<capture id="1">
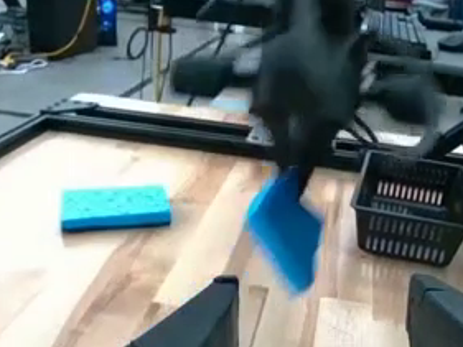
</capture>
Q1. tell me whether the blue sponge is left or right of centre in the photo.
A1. left

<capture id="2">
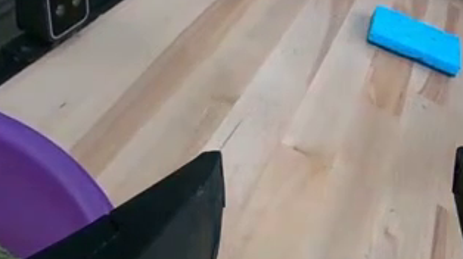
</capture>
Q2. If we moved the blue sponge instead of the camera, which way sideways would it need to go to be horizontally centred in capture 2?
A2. left

